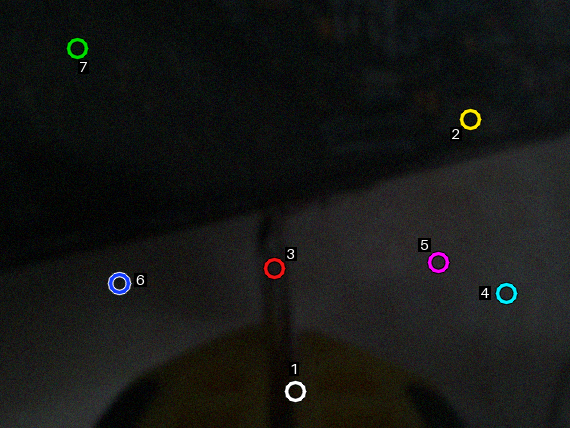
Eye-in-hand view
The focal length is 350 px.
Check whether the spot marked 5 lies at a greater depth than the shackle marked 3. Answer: Yep.
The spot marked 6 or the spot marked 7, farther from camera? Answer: The spot marked 6.
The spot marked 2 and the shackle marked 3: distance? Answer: Approx. 5.9 cm.
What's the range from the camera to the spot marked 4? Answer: Approx. 28.4 cm.
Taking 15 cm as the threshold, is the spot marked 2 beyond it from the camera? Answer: Nope.
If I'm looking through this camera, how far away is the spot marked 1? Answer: Approx. 6.1 cm.
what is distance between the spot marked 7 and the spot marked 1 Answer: Approx. 6.2 cm.
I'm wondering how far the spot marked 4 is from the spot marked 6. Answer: Approx. 29.4 cm.
